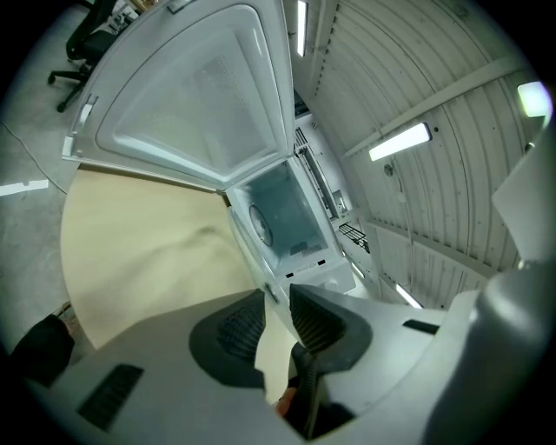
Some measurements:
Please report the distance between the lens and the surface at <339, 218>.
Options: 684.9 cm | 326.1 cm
326.1 cm
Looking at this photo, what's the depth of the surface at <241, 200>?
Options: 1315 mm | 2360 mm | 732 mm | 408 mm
408 mm
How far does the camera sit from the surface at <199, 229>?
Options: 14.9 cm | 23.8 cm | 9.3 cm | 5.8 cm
23.8 cm
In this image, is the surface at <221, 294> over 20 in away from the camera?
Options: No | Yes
No
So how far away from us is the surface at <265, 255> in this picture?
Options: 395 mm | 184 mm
395 mm
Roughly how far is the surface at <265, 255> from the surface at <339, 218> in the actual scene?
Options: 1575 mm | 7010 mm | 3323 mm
3323 mm
